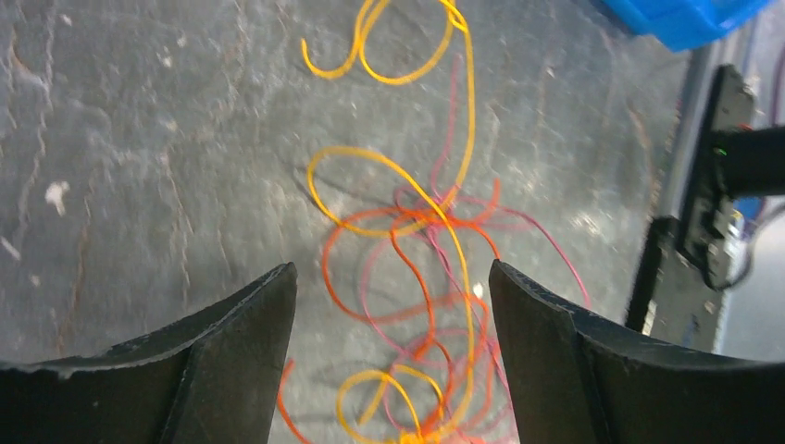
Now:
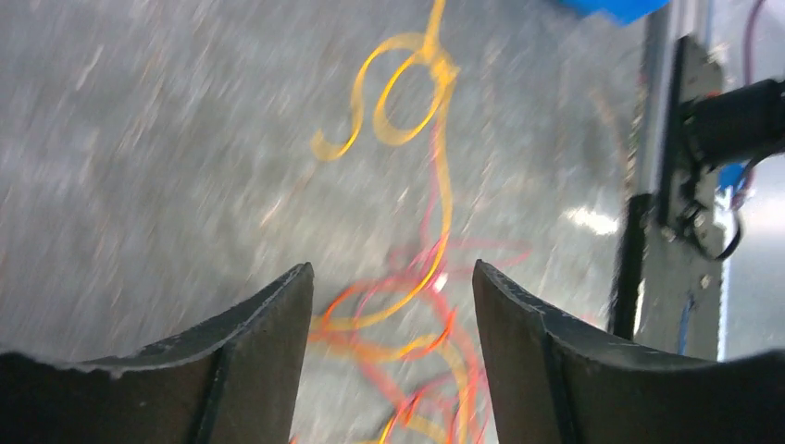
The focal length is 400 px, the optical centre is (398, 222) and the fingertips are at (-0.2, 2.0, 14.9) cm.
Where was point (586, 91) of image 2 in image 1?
[629, 111]
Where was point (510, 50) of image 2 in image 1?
[567, 63]
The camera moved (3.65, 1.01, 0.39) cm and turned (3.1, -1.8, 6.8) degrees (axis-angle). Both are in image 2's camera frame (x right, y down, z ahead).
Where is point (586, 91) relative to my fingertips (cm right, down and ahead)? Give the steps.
In image 1: (629, 111)
Lens distortion: small
With the camera's turn undone = (629, 111) rotated by (-3.1, 1.8, -6.8) degrees = (629, 105)
Shift in x = 629 - 586 = 43 px
Pixels from centre = 629 - 398 = 231 px
Depth = (focal length * move right - pixels from centre * move ahead) / shift = (400 * 3.65 - 231 * 0.39) / 43 = (1460 - 90.09) / 43 = 1369.91 / 43 = 31.9 cm
Right of the camera: about 15.1 cm
Down from the camera: about -10.6 cm
Offset = (right, down, depth) - fingertips = (15.1, -10.6, 31.9) - (-0.2, 2.0, 14.9) = (15.3, -12.6, 17.0) cm
Between the fingers? no
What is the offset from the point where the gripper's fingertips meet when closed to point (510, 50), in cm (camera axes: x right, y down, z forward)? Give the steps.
In image 1: (567, 63)
Lens distortion: small
With the camera's turn undone = (567, 63) rotated by (-3.1, 1.8, -6.8) degrees = (560, 66)
Shift in x = 560 - 510 = 50 px
Pixels from centre = 560 - 398 = 162 px
Depth = (focal length * move right - pixels from centre * move ahead) / shift = (400 * 3.65 - 162 * 0.39) / 50 = (1460 - 63.18) / 50 = 1396.82 / 50 = 27.9 cm
Right of the camera = (x - centre x) * depth / focal length = (510 - 398) * 27.9 / 400 = 7.8 cm
Down from the camera = (y - centre y) * depth / focal length = (50 - 222) * 27.9 / 400 = -12.0 cm
Offset = (right, down, depth) - fingertips = (7.8, -12.0, 27.9) - (-0.2, 2.0, 14.9) = (8.0, -14.0, 13.0) cm
Between the fingers? no
